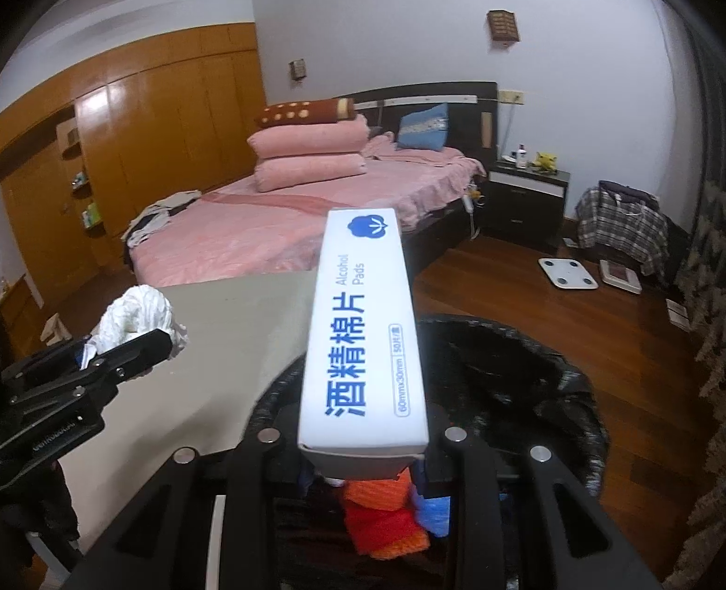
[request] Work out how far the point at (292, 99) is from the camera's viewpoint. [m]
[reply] About 2.667 m from the camera.
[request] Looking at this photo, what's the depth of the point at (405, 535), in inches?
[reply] The point at (405, 535) sits about 8.7 in away.
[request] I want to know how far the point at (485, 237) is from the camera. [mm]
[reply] It's 1683 mm away.
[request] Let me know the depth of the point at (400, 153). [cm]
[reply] Somewhere near 173.5 cm.
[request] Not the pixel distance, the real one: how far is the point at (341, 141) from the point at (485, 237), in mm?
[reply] approx 1048 mm
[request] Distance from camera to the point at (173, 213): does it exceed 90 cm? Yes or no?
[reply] yes
